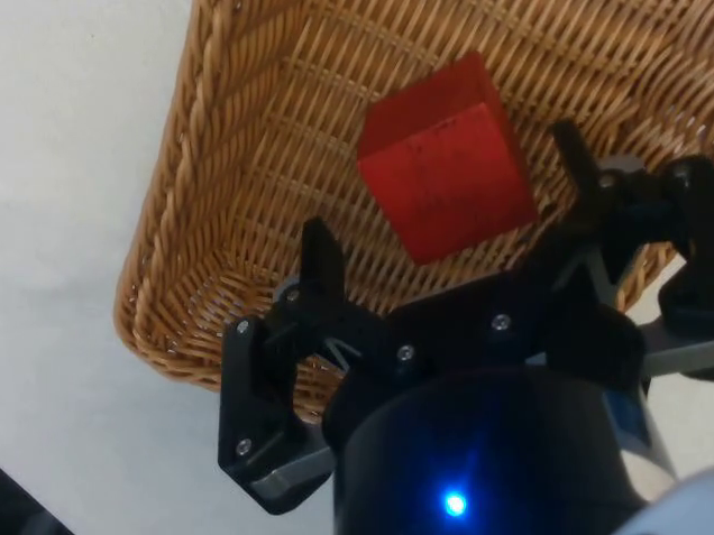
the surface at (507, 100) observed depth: 10.7 in
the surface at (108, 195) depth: 13.2 in
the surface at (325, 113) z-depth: 11.2 in
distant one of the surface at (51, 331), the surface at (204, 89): the surface at (51, 331)
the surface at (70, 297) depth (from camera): 14.9 in
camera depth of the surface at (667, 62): 10.1 in
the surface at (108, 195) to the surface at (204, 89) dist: 5.1 in
